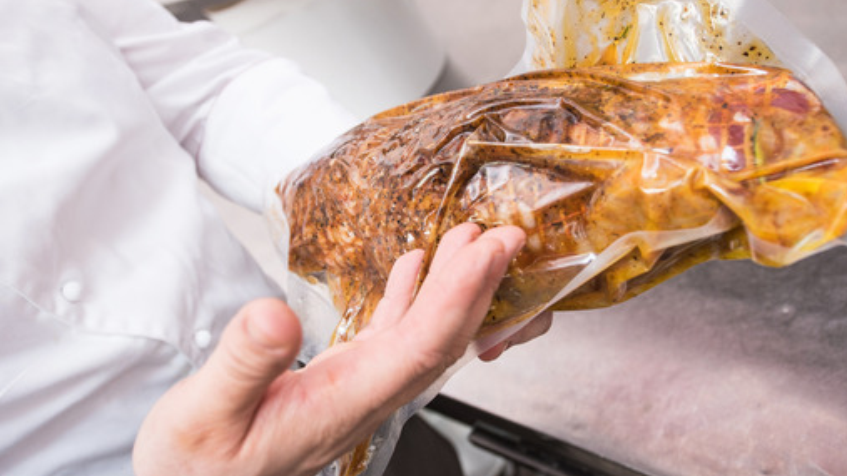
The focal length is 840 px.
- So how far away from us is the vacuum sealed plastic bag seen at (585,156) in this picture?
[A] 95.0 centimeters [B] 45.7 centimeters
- [B]
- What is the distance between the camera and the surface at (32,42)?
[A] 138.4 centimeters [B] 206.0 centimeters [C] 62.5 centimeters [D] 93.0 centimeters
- [C]
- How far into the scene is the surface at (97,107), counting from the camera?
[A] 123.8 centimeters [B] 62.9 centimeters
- [B]
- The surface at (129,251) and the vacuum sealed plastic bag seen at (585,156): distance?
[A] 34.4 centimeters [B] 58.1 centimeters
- [A]
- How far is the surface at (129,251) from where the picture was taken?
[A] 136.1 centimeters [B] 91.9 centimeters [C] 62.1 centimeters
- [C]
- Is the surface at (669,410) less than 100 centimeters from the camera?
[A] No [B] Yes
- [B]
